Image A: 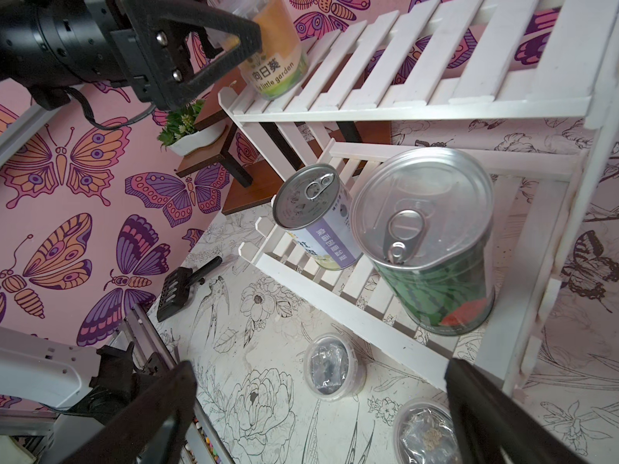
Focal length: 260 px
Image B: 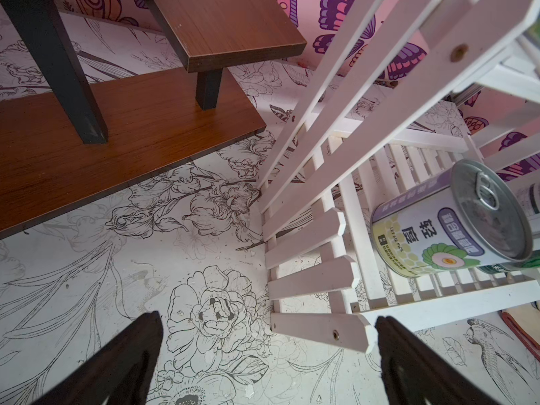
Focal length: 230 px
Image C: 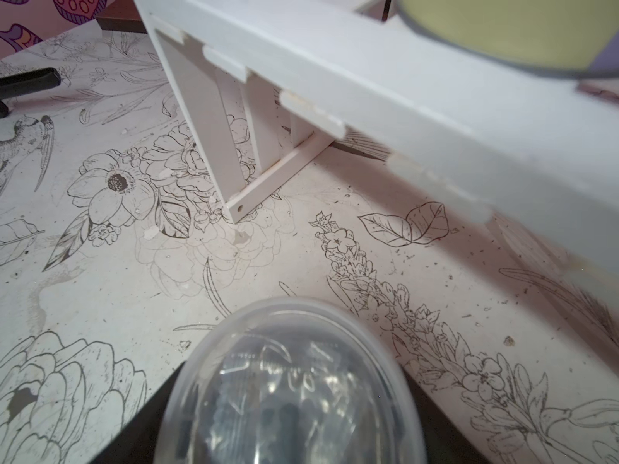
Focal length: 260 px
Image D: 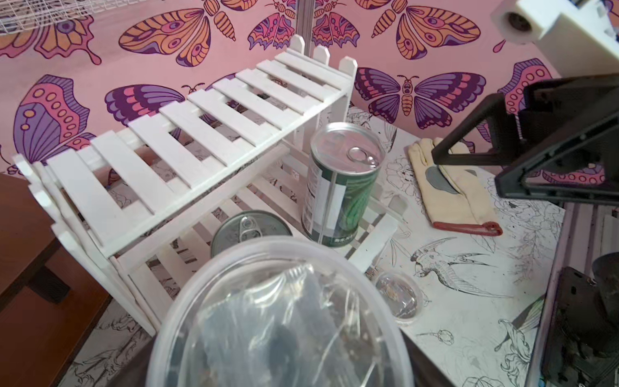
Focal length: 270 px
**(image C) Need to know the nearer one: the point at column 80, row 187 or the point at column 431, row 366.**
Should be the point at column 431, row 366.

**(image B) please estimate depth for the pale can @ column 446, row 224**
I'd say 6.4 inches.

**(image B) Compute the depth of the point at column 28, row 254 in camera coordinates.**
It's 9.3 inches away.

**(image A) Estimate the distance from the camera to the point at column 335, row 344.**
Close to 12.9 inches.

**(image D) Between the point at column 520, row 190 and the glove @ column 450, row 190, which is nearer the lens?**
The point at column 520, row 190 sits closer.

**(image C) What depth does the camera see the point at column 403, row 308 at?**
The camera is 6.7 inches from the point at column 403, row 308.

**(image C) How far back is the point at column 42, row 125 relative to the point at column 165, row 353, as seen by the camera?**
4.0 inches more distance.

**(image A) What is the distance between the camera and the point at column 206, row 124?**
19.3 inches or so.

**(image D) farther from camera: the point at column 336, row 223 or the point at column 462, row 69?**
The point at column 462, row 69 sits farther back.

